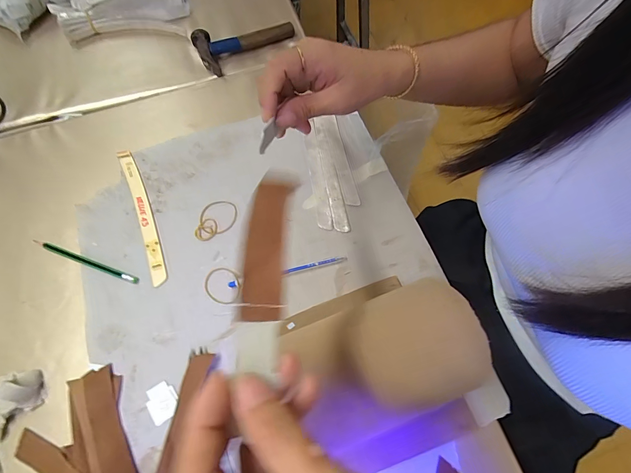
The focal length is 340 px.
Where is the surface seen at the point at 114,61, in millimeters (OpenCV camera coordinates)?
(-319, -278, 542)

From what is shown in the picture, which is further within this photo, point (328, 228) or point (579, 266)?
point (328, 228)

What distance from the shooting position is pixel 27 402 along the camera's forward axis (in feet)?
1.133

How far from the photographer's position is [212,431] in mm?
138

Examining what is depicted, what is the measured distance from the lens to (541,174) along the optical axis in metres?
0.237

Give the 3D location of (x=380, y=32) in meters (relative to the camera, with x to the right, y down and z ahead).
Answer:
(0.310, -0.974, 1.630)

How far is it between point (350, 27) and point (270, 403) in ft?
5.539

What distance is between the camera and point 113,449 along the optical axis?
0.328m

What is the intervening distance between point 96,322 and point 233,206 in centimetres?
20.2

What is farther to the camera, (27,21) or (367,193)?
(27,21)

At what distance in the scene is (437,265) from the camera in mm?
400

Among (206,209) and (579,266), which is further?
(206,209)

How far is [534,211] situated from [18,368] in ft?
1.694

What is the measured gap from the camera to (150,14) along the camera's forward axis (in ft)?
1.886

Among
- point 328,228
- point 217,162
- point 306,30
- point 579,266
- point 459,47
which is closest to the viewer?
point 579,266

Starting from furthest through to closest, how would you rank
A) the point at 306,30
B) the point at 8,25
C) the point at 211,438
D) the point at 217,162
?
the point at 306,30 > the point at 8,25 > the point at 217,162 > the point at 211,438

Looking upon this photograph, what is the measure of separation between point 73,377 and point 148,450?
0.114m

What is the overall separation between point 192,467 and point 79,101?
0.577 meters

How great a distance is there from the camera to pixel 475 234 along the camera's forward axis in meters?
0.446

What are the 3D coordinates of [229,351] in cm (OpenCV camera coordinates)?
(-9.2, 12.4, 36.7)

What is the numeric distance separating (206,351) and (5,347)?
0.728ft

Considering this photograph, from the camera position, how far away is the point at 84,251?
1.370 feet

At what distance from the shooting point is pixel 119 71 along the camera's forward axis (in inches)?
20.81
